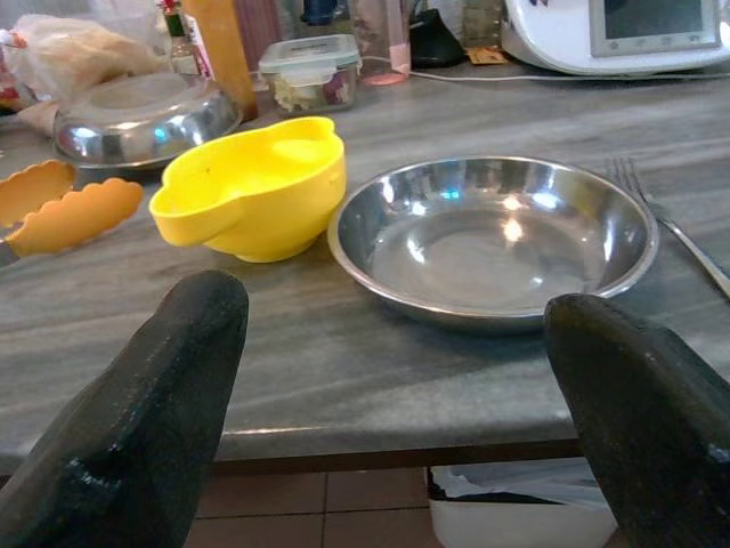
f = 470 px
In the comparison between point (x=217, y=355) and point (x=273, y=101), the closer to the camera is point (x=217, y=355).
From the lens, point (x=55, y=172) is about 0.388 meters away.
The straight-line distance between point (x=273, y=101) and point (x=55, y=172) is 0.227 meters.
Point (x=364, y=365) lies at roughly 0.209 meters from the camera.
